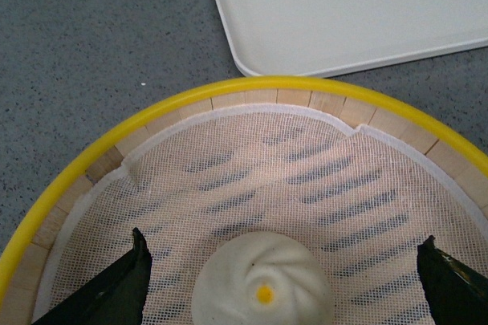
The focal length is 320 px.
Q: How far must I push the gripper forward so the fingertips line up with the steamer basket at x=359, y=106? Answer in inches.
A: 3.1 in.
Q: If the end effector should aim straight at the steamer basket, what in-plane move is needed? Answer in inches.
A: Jog 1.7 in right and 1.0 in up.
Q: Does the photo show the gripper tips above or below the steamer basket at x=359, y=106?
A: The gripper tips appear below the steamer basket at x=359, y=106 in the photo.
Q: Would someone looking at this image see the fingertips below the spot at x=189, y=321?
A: No.
